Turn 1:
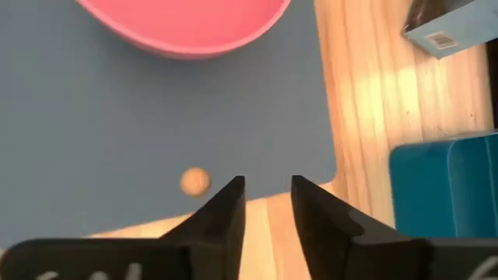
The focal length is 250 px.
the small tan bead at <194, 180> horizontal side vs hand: Left
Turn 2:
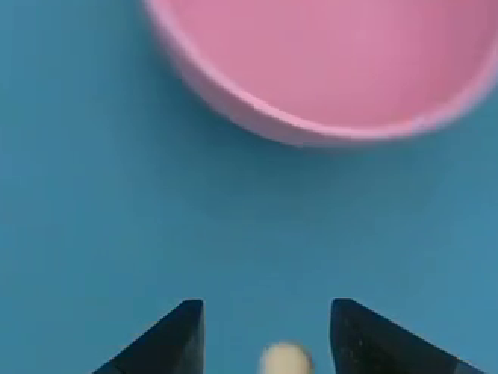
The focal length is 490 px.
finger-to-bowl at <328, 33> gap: 0.174m
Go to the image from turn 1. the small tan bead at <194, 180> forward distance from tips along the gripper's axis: 0.096m
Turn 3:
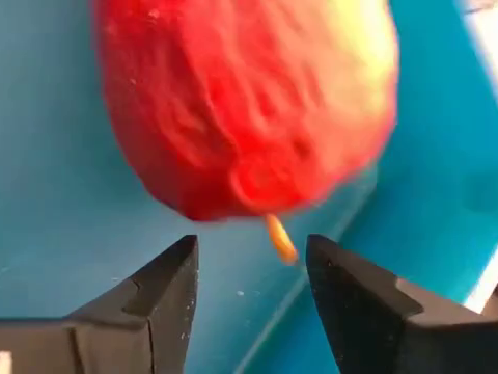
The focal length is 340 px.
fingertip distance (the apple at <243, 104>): 0.055m
